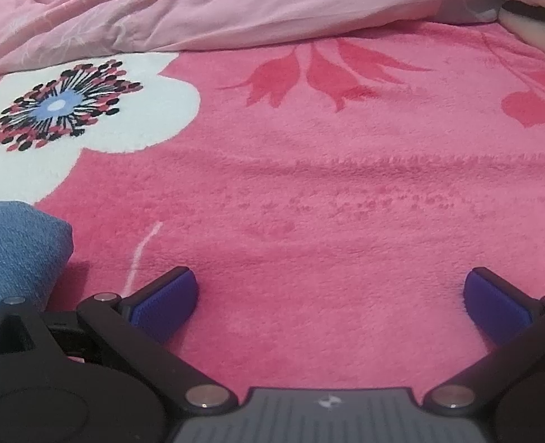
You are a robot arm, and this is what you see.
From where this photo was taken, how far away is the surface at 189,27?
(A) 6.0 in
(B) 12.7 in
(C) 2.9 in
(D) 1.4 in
(B)
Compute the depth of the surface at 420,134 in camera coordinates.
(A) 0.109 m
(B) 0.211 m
(B)
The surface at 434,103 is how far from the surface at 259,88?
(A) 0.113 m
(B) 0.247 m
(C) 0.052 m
(A)
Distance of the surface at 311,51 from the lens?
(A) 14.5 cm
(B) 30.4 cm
(B)
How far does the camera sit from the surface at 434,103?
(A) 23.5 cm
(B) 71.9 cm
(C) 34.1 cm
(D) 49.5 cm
(A)
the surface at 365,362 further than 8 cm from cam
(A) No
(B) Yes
(B)
